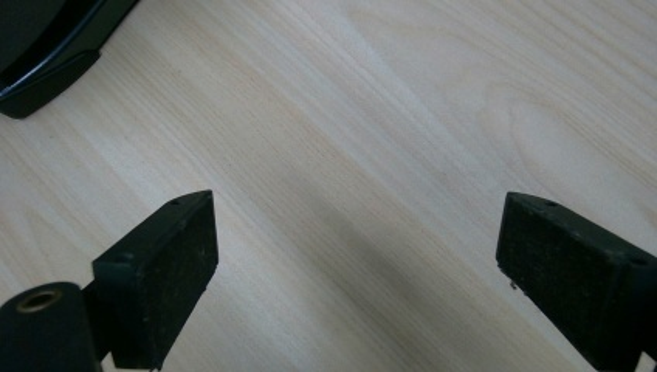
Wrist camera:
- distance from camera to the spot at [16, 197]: 16 cm.
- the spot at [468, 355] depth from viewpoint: 14 cm.
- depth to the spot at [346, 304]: 14 cm.
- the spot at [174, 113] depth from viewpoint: 16 cm.
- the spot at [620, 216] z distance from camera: 14 cm.
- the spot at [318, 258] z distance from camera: 15 cm.
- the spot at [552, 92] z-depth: 15 cm.
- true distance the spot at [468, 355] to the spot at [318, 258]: 7 cm.
